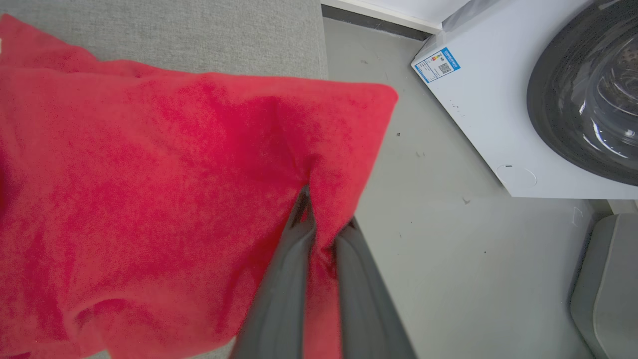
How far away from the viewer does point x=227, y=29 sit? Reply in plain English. Looks like 18 cm.
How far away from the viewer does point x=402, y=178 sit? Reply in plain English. Looks like 59 cm.
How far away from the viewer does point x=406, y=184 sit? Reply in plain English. Looks like 60 cm.
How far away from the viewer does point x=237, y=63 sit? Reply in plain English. Looks like 18 cm.
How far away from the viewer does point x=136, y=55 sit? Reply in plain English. Looks like 15 cm.
